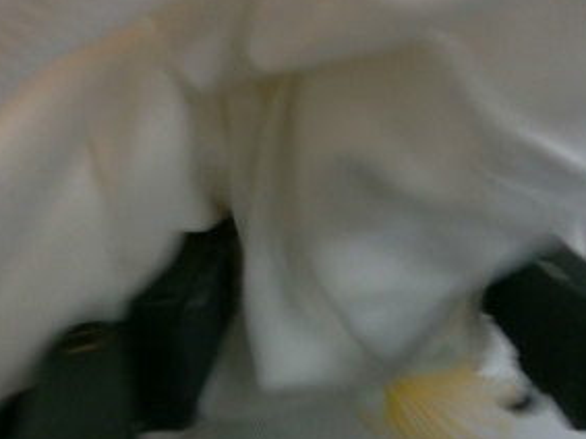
Estimate depth: the white cloth at pixel [353, 241].
Answer:
9.1 centimetres
Say how far the point at [301, 319] is from the white cloth at pixel [353, 241].
Answer:
1.9 centimetres
Along the viewing direction, how far away is the point at [301, 319]?
Answer:
9.2 centimetres
